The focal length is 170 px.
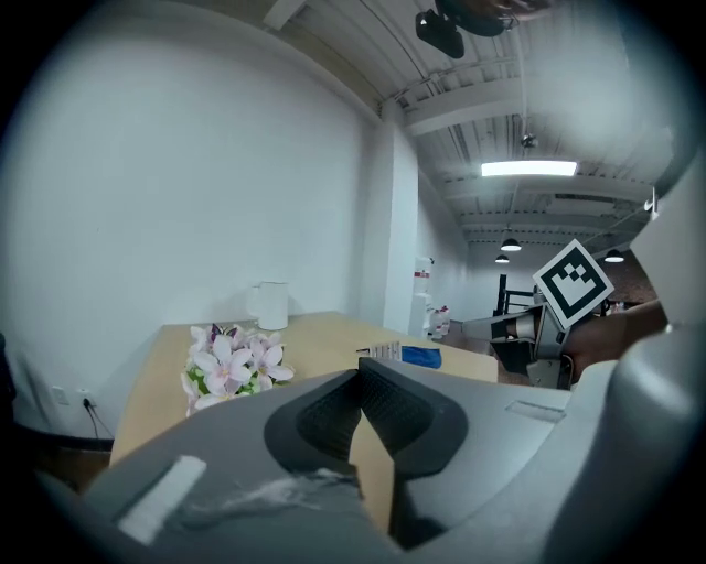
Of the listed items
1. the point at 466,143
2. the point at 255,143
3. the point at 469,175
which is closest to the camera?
the point at 255,143

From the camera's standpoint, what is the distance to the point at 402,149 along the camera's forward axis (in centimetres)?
133.0

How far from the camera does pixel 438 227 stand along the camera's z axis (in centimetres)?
287.3

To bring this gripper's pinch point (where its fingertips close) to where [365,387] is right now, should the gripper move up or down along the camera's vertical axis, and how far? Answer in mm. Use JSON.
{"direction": "down", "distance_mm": 18}

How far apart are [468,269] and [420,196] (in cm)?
318.4

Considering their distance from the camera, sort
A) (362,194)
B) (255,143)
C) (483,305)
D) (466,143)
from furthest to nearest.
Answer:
(483,305), (466,143), (362,194), (255,143)

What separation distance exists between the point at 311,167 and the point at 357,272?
0.84m

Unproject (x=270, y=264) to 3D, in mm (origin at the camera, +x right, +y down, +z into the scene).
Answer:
(-450, -67, 847)

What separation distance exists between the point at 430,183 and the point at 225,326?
2980 millimetres

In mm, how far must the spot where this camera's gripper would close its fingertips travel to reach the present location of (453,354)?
653

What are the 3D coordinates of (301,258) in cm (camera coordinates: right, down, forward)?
(-31.6, -11.6, 98.2)

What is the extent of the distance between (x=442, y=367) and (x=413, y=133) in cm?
212.3

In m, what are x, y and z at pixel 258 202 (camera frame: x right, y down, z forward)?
(-0.497, -0.394, 0.760)

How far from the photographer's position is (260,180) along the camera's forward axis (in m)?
0.75

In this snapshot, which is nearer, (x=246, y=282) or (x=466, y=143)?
(x=246, y=282)

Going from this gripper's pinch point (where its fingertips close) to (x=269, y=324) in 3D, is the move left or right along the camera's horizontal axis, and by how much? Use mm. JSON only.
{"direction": "left", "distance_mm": 387}

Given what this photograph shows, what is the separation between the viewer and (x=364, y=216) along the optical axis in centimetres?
136.6

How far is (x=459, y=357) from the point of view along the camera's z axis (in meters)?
0.54

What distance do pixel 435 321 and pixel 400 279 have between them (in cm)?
167.9

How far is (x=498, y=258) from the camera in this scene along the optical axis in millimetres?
3748

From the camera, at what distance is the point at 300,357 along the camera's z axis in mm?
500

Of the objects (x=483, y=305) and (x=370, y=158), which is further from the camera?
(x=483, y=305)

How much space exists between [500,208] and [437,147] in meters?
2.67

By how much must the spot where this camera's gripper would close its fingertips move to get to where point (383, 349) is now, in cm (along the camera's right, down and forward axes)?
(5.8, 11.0, 24.4)

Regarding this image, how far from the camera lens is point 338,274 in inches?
47.40

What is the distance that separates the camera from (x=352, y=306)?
4.413 ft

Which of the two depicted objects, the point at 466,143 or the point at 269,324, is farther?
the point at 466,143
